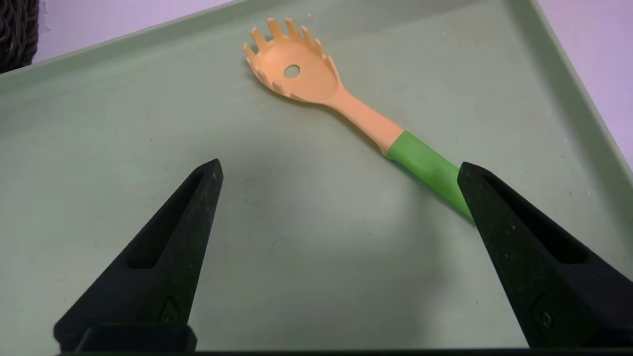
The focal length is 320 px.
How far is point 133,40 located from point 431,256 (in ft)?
0.729

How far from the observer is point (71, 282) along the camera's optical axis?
0.175m

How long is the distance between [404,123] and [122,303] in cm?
14.7

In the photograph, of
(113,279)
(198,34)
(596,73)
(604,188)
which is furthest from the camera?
(198,34)

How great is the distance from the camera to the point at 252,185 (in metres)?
0.173

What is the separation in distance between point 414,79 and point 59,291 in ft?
0.750

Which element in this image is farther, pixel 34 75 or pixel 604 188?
pixel 34 75

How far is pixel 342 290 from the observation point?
0.151m

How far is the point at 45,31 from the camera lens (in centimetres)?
24.0

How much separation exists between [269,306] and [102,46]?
0.197 metres

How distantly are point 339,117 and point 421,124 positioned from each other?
0.044 m

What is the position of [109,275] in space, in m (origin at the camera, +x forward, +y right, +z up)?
(0.071, -0.047, -0.021)

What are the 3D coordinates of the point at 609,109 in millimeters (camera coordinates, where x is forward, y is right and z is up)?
(158, 146, 35)

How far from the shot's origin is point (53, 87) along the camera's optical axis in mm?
218

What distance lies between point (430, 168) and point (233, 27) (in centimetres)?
15.3

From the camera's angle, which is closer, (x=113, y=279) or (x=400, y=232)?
(x=113, y=279)

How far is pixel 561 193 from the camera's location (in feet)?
0.484

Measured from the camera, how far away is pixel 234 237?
0.167m

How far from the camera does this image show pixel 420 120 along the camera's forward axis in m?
0.169

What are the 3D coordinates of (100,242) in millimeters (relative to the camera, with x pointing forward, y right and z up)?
(179, -122, -35)

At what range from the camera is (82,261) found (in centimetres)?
17.7

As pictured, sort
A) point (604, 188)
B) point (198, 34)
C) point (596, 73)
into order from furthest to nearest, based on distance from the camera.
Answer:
point (198, 34), point (596, 73), point (604, 188)

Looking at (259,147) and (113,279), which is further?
(259,147)
